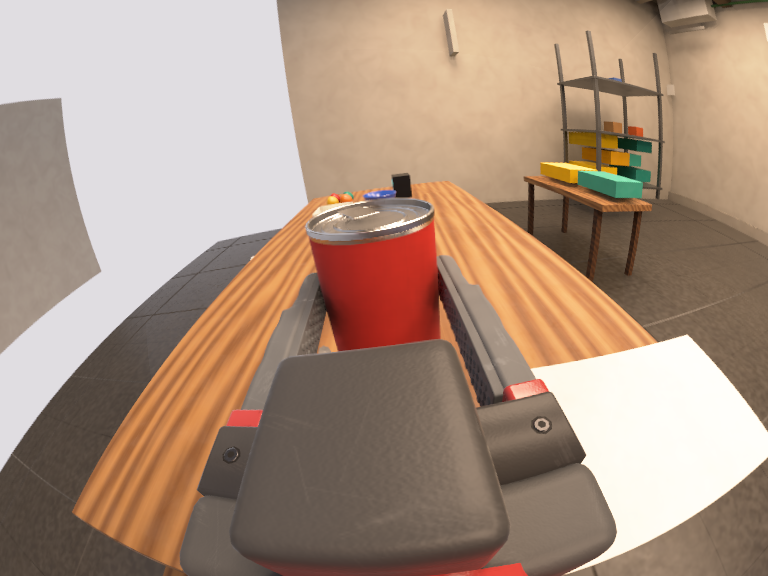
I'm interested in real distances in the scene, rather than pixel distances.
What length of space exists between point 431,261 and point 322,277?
5.0cm

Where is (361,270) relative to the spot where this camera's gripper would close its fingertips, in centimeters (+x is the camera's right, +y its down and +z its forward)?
(-0.7, -0.1, -4.6)

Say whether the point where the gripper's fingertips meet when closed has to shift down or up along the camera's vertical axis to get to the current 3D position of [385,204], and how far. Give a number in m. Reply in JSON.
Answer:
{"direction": "up", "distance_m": 0.041}

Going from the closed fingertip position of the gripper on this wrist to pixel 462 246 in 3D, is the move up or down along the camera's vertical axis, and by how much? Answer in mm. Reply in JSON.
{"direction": "up", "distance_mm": 120}

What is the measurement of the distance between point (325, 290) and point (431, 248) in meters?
0.052

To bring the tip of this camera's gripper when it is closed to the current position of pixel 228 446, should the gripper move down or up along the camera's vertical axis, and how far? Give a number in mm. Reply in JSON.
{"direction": "down", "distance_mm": 42}

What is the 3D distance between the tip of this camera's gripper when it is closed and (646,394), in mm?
438

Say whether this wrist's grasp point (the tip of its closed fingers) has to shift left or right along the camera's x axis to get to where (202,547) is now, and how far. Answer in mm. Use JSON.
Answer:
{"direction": "left", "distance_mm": 31}

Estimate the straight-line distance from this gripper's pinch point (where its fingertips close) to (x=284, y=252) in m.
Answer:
0.991

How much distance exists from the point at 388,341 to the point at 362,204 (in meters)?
0.078

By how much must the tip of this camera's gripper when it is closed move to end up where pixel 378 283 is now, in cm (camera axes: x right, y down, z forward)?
(0.0, 0.4, -4.4)

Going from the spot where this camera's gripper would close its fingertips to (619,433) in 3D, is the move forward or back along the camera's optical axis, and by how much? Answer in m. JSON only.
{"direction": "forward", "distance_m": 0.104}

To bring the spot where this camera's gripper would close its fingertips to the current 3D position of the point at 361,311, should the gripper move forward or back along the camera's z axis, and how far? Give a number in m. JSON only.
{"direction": "back", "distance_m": 0.036}

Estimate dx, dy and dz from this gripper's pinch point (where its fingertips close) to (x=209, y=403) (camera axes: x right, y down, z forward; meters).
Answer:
(-0.293, 0.201, 0.263)

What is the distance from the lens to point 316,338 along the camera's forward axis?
5.09 inches

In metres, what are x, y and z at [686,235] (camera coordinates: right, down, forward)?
(3.966, -0.688, 2.538)

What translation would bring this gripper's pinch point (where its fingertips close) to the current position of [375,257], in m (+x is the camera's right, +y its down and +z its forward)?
(-0.001, -0.006, -0.049)

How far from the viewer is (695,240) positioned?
2.377 metres

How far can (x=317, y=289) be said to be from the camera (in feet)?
0.481

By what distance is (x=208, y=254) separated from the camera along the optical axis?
4.082m
